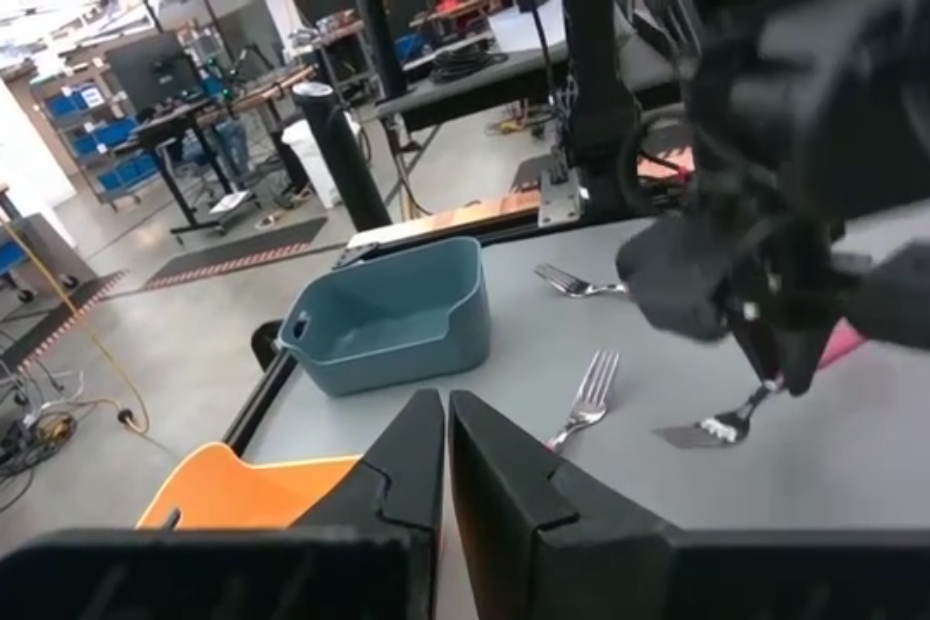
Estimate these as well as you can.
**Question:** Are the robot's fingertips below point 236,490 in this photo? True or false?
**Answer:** false

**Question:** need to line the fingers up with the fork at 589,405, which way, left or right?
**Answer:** right

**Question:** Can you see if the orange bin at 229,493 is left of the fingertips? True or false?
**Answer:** true

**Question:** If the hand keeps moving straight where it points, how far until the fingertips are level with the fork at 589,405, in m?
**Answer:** roughly 0.280 metres

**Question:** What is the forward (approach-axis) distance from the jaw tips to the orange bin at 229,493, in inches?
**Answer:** roughly 10.6 inches

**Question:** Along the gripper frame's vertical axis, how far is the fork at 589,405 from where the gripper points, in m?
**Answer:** down by 0.155 metres

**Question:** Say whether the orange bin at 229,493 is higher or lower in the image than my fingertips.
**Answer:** lower

